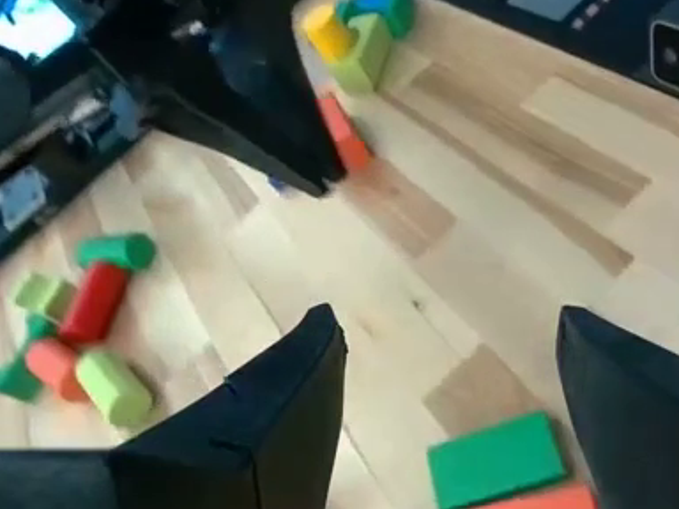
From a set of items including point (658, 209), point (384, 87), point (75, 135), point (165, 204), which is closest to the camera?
point (658, 209)

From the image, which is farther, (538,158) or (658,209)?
(538,158)

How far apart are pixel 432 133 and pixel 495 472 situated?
24.0 cm

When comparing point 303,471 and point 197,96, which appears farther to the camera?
point 197,96

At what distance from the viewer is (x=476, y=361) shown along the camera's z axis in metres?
0.300

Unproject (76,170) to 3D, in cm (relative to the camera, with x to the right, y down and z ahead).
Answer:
(-26.6, -8.7, 61.1)

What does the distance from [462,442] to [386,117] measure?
0.854ft

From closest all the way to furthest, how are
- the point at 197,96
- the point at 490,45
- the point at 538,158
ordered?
the point at 197,96 < the point at 538,158 < the point at 490,45

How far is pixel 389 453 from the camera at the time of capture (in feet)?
0.983

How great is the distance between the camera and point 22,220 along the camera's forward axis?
23.67 inches

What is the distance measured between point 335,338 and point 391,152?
338mm

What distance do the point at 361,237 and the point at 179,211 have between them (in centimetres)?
19.8

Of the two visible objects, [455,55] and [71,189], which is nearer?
[455,55]

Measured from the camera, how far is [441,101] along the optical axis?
1.374 feet

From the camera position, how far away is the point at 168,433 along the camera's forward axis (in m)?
0.064

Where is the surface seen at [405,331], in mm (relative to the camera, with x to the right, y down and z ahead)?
(39, 44, 332)

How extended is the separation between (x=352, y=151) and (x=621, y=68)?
189mm

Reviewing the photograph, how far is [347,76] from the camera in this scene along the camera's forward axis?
46.1 centimetres

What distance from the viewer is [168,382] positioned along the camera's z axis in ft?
1.341

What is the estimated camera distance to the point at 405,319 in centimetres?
33.7

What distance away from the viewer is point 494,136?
37.5 centimetres

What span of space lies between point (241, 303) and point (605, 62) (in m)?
0.297

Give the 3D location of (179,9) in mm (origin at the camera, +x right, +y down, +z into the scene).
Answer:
(-53, -82, 194)
